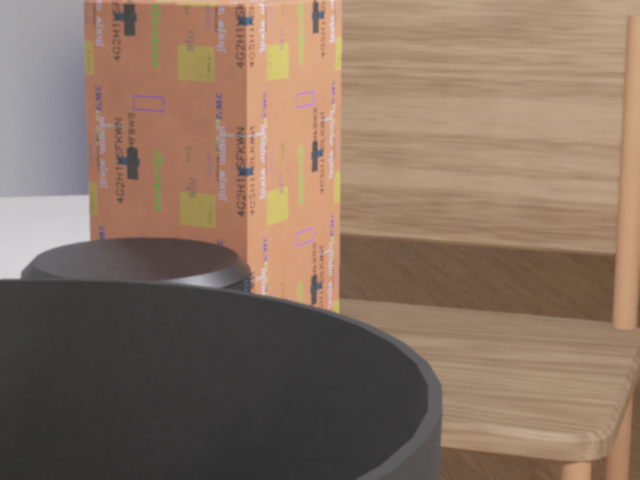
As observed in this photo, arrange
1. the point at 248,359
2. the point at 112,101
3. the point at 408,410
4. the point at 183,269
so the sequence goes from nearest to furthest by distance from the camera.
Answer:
the point at 408,410 → the point at 248,359 → the point at 183,269 → the point at 112,101

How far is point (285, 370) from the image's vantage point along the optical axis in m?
0.378

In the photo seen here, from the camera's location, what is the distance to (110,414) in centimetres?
40.5

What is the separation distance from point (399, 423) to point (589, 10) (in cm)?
130.9

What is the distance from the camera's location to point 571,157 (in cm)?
161.4

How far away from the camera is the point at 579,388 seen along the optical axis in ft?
4.596

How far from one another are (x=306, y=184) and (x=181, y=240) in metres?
0.059

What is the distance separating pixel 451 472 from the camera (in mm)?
2426

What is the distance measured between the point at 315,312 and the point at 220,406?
1.84 inches

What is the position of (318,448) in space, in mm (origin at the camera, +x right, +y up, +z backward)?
(0, -56, -373)

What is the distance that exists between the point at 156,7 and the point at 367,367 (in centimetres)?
18.5

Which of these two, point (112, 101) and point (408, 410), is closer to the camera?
point (408, 410)

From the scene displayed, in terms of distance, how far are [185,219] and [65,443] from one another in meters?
0.110

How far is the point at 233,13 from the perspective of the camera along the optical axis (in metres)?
0.467

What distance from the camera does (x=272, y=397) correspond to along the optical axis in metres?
0.383

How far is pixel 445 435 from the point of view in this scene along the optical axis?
1301mm

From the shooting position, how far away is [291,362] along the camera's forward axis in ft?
1.235

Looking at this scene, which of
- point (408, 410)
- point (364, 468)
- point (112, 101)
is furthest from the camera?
point (112, 101)

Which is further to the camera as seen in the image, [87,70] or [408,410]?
[87,70]

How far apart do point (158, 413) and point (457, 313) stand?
4.273ft

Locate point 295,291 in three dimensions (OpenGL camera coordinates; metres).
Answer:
(-0.009, -0.019, -0.515)

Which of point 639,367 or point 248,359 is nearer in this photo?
point 248,359

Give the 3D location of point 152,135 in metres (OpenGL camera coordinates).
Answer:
(-0.059, 0.037, -0.491)
